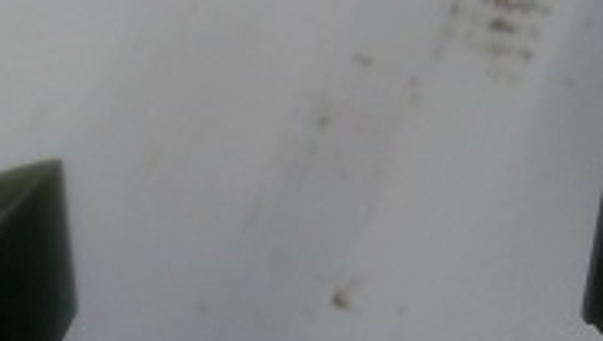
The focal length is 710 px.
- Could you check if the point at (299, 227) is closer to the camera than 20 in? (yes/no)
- yes
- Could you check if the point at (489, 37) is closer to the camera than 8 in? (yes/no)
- no
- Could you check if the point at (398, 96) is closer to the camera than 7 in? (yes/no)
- no
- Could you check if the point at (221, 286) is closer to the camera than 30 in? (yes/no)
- yes
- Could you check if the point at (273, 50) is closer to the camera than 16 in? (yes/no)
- yes
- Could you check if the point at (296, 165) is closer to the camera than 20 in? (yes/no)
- yes
